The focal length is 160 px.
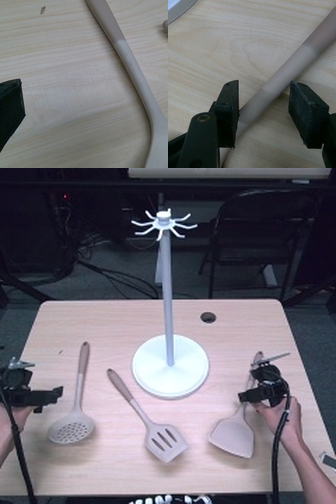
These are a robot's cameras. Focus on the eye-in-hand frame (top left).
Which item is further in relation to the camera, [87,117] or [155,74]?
[155,74]

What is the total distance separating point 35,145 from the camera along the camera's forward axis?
15.2 centimetres

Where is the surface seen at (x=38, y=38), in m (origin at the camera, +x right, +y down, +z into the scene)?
(-0.058, -0.058, 0.201)

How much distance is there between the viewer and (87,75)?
18.2 cm

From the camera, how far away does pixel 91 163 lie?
0.147 metres

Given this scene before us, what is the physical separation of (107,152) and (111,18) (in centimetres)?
15.5

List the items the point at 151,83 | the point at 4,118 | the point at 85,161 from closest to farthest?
the point at 4,118
the point at 85,161
the point at 151,83

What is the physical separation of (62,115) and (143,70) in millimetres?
108

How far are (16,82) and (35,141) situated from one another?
8.9 cm

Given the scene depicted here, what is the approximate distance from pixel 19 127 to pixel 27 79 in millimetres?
53

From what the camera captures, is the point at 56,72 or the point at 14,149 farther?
the point at 56,72

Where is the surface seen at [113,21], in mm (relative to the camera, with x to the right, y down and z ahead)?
(36, -77, 193)

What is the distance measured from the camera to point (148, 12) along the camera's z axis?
22.3cm

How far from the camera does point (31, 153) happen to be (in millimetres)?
149

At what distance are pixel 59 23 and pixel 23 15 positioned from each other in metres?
0.051

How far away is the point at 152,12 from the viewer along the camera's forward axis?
224 millimetres

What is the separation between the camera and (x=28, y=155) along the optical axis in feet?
0.488

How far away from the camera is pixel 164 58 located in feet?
0.637

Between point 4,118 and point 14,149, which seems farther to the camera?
point 14,149

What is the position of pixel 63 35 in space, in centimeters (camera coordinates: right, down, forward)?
(-2.6, -6.2, 20.3)

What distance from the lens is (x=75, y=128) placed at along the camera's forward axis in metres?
0.159

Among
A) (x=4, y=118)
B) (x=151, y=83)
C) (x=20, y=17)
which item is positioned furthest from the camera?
(x=20, y=17)

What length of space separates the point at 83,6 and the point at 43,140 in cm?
18.5
